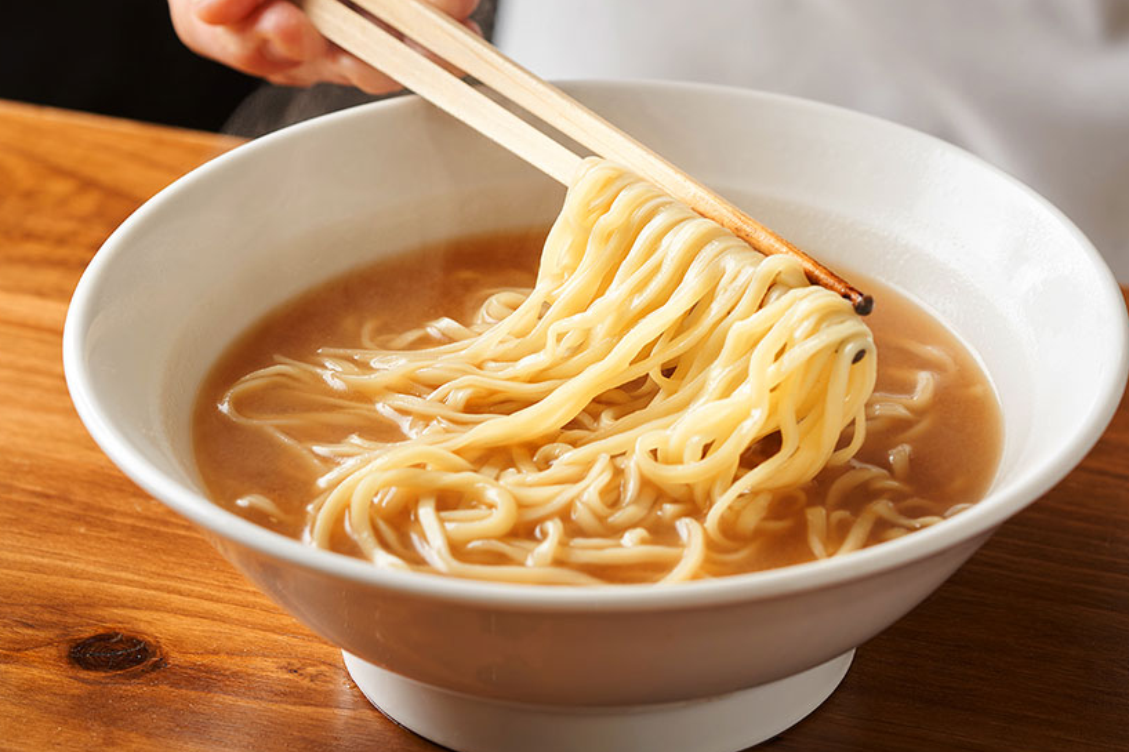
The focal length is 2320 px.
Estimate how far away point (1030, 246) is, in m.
0.519
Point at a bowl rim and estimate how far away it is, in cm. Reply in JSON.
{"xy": [609, 592], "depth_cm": 39.7}
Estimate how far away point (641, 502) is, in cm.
49.0
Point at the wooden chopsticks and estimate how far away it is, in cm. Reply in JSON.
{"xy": [394, 13], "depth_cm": 56.1}
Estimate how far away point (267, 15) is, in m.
0.567
